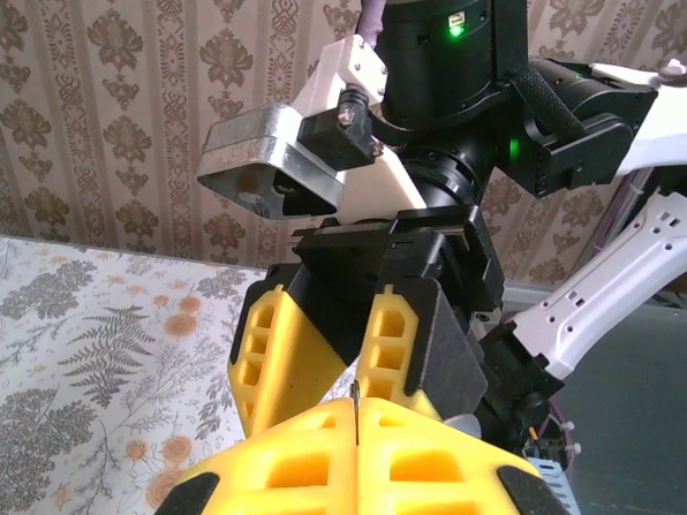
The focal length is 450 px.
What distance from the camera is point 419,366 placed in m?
0.137

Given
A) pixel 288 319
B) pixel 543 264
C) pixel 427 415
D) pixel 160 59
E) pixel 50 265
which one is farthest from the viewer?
pixel 543 264

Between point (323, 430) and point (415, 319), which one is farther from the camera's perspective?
point (415, 319)

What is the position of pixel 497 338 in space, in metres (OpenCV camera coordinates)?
(0.154, 0.081, 0.448)

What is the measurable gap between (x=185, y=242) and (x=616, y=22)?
693mm

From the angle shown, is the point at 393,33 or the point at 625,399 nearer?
the point at 393,33

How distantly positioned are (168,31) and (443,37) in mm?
498

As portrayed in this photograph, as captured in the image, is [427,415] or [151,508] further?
[151,508]

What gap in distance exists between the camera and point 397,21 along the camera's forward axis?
18.3cm

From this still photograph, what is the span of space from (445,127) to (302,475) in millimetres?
179

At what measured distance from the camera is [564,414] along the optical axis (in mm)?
566

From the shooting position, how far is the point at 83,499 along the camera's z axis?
40.6cm

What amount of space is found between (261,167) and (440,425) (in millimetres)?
97

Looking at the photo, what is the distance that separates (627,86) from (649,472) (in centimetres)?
48.4

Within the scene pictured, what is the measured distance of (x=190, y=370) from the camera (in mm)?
535

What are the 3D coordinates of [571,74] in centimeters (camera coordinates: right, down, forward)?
(12.8, -10.3, 24.9)

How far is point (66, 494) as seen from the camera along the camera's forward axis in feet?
1.332

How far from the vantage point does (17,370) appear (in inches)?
19.65

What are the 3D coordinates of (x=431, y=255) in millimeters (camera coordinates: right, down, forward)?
(31, -1, 157)

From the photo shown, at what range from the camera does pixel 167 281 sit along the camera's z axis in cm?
65.2

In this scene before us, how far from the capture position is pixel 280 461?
0.072 meters

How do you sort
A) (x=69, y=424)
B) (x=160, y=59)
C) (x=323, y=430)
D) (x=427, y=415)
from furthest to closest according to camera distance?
1. (x=160, y=59)
2. (x=69, y=424)
3. (x=427, y=415)
4. (x=323, y=430)

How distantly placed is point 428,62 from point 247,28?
0.446 meters
